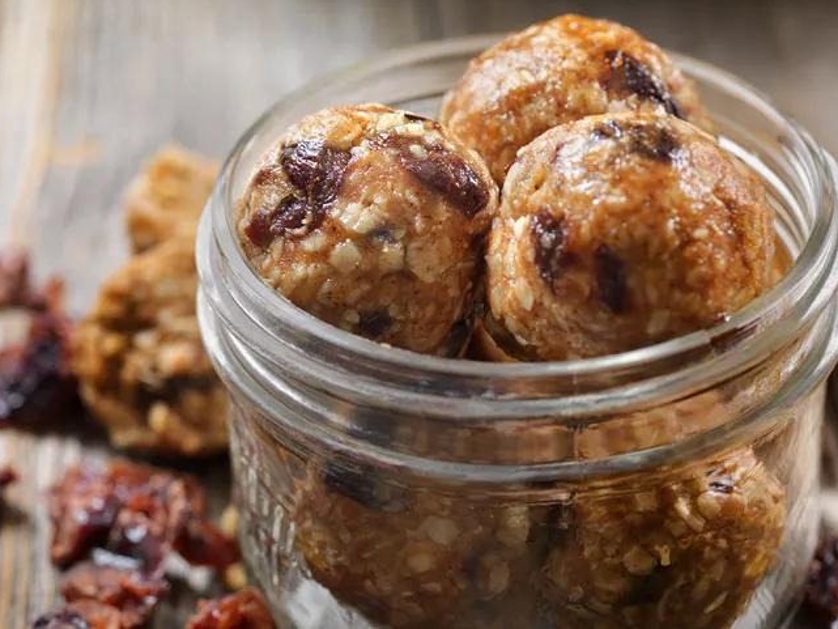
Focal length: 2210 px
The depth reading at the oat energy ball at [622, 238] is 26.1 cm.
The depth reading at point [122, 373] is 35.6 cm.
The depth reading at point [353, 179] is 27.7 cm.
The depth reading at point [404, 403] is 26.8 cm.
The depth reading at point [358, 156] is 27.9 cm.
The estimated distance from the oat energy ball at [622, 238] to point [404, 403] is 3.3 cm.
